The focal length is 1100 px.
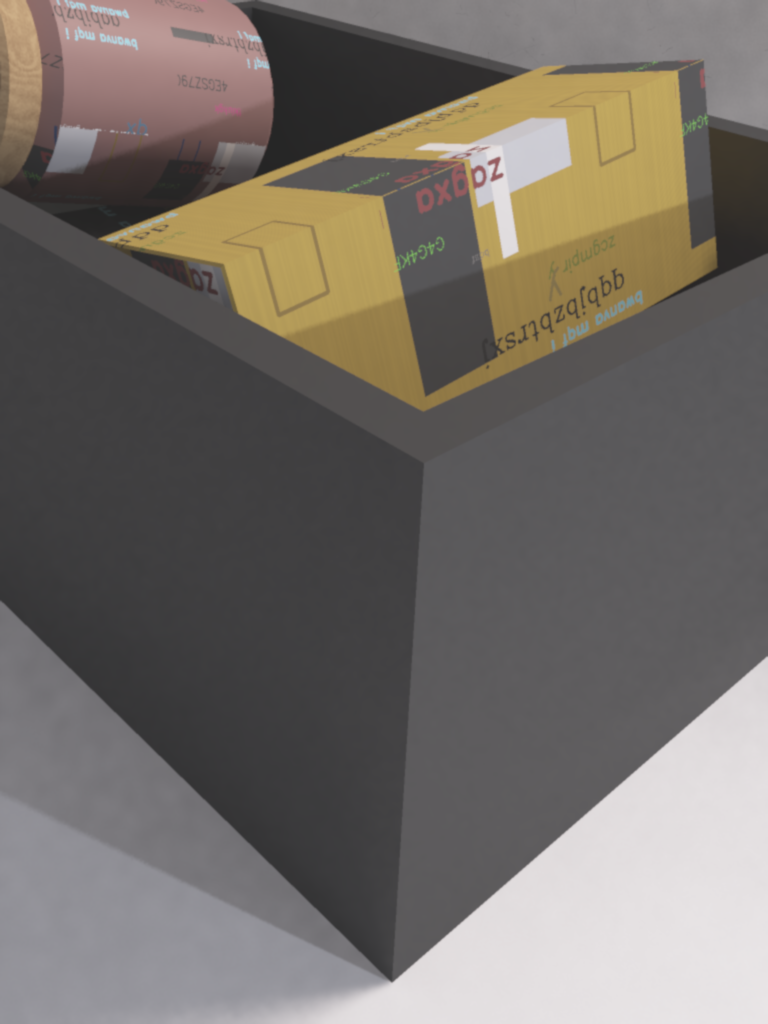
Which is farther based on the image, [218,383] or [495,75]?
[495,75]

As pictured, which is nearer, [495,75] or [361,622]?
[361,622]

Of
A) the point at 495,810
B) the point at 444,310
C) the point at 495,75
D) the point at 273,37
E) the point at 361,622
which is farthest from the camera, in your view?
the point at 273,37

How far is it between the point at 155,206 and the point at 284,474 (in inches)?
9.79

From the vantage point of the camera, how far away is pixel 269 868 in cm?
33.3

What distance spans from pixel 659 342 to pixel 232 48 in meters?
0.25

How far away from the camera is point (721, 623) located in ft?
1.20

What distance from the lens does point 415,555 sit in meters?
0.22

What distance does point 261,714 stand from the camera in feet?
0.98

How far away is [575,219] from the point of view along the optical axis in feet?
1.14

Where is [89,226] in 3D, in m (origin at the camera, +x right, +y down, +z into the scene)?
(-0.117, -0.113, 0.436)

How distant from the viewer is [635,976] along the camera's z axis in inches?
12.11

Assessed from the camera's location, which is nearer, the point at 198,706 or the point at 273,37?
the point at 198,706

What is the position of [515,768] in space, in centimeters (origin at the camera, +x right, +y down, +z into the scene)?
(3.6, 7.0, 29.9)

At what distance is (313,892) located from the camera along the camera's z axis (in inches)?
12.56

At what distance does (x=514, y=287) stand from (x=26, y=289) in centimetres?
14.3

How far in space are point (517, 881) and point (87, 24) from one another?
0.32 metres

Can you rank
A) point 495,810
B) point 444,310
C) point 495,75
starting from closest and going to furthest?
point 495,810, point 444,310, point 495,75

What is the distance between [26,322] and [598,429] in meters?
0.17

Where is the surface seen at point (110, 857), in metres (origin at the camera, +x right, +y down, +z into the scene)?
(-0.083, 0.105, 0.335)

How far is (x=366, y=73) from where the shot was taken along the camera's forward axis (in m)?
0.52

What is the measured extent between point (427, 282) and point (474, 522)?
0.11m

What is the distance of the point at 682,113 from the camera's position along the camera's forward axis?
0.36m
